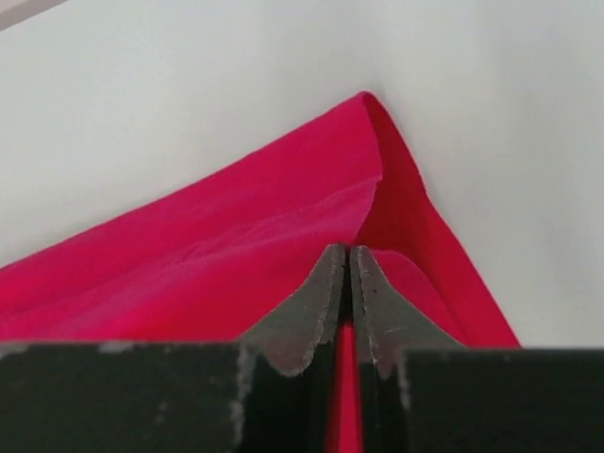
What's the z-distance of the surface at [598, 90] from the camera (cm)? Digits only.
21.9

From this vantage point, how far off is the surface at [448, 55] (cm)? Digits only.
24.7

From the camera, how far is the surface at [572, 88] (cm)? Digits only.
22.3

